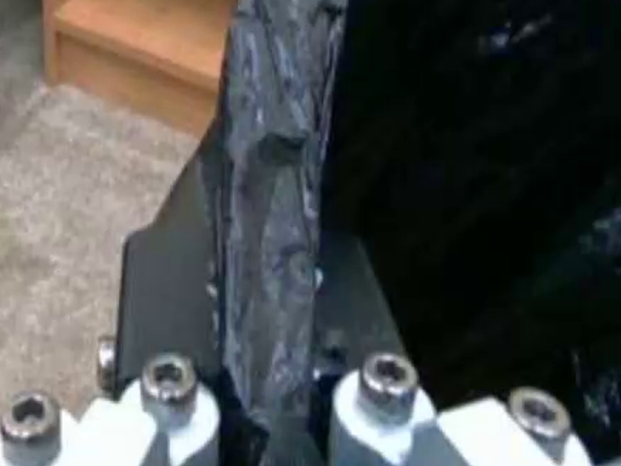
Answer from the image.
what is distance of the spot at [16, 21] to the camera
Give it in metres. 0.804
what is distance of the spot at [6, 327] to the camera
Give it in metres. 0.527
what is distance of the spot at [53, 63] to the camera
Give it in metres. 0.732
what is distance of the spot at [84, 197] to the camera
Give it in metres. 0.642
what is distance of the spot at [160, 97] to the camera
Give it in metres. 0.724
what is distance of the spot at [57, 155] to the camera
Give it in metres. 0.672
